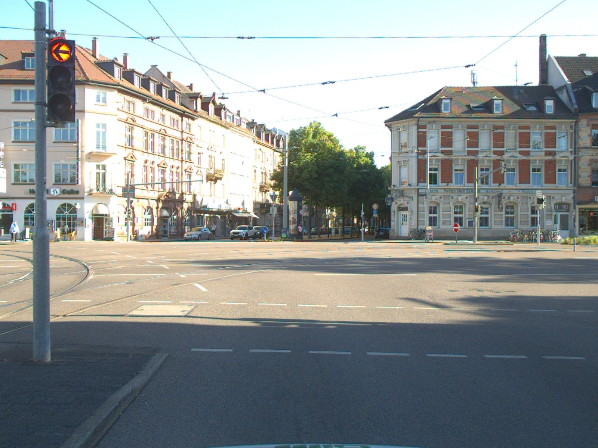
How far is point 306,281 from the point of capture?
14.9 meters

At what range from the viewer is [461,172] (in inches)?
2305

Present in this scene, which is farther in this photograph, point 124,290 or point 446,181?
point 446,181

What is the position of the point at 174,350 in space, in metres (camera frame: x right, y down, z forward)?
(-1.44, 1.40, 6.97)

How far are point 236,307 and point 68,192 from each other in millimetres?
51286

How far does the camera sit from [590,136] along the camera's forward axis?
58.6 meters

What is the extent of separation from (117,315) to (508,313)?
6.42 meters

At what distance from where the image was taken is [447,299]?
39.2 ft

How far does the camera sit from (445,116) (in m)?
57.6

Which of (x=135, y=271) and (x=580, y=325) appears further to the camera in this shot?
(x=135, y=271)

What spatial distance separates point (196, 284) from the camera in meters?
13.6

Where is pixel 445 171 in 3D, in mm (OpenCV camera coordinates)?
(14082, -4850, 58085)

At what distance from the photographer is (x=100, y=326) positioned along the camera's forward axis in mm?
8179

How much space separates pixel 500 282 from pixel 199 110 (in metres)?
66.7

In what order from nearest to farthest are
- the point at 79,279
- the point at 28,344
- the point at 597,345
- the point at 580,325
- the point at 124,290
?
the point at 28,344 → the point at 597,345 → the point at 580,325 → the point at 124,290 → the point at 79,279

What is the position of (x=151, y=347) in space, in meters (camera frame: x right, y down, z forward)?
(-1.72, 1.37, 7.00)

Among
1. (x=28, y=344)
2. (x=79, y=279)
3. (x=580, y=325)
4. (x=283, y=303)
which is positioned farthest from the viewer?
(x=79, y=279)

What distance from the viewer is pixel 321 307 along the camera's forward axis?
10495 mm

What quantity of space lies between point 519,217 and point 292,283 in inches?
1931

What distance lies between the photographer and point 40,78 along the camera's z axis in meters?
6.04

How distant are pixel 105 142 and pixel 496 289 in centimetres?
5097

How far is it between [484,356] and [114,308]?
5.84 metres

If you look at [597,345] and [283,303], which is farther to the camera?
[283,303]
